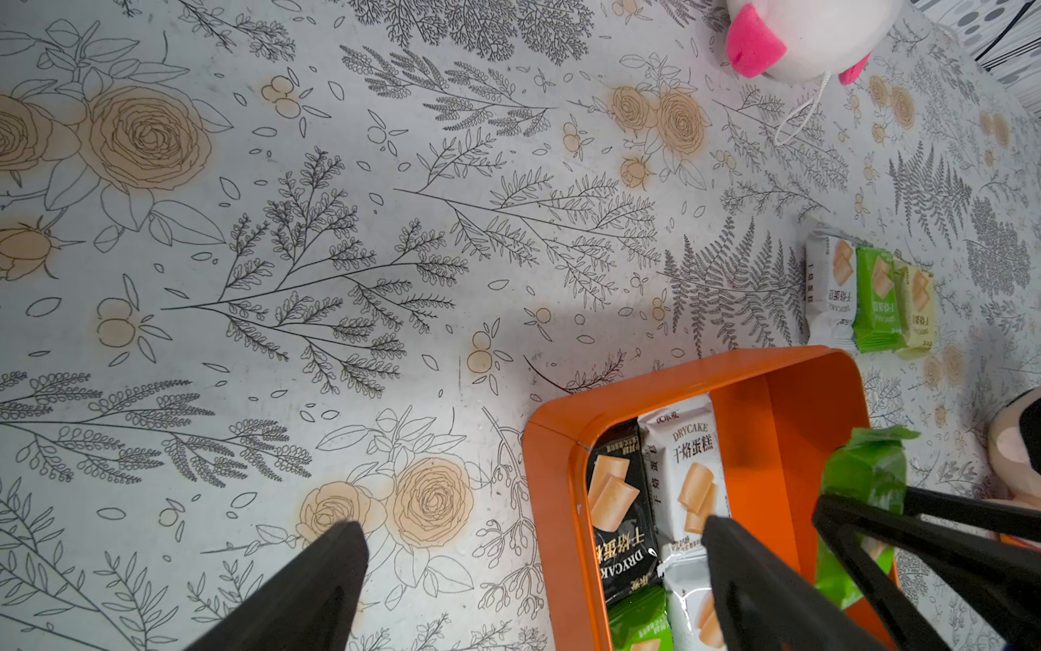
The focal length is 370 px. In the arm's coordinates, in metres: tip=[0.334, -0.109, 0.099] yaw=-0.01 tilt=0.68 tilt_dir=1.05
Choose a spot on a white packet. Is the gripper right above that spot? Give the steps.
White packet: pixel (681, 437)
Going straight down, the gripper lands at: (459, 459)
Offset right in the image ≈ 0.105 m
Offset up in the image ≈ 0.008 m
Image right, in the arm's axes = (cos(yaw), sin(yaw)) = (cos(-0.01), sin(-0.01)) = (1.000, -0.010)
Image up, in the arm's axes = (-sin(yaw), cos(yaw)) = (0.010, 1.000)
Move = offset right · image right + offset up · image up = 0.105 · (1.000, -0.010) + 0.008 · (0.010, 1.000) = (0.105, 0.007) m
Goal = tip + move = (0.334, -0.109) + (0.105, 0.007) = (0.439, -0.102) m
Distance to move = √(0.105² + 0.007²) = 0.105 m
Lined up (within 0.02 m)? 0.105 ≥ 0.02, so no
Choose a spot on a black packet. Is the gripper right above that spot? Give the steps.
Black packet: pixel (627, 548)
Going straight down, the gripper lands at: (459, 459)
Offset right in the image ≈ 0.072 m
Offset up in the image ≈ -0.037 m
Image right, in the arm's axes = (cos(yaw), sin(yaw)) = (cos(-0.01), sin(-0.01)) = (1.000, -0.010)
Image up, in the arm's axes = (-sin(yaw), cos(yaw)) = (0.010, 1.000)
Move = offset right · image right + offset up · image up = 0.072 · (1.000, -0.010) + (-0.037) · (0.010, 1.000) = (0.072, -0.038) m
Goal = tip + move = (0.334, -0.109) + (0.072, -0.038) = (0.406, -0.147) m
Distance to move = √(0.072² + (-0.038)²) = 0.081 m
Lined up (within 0.02 m)? 0.081 ≥ 0.02, so no
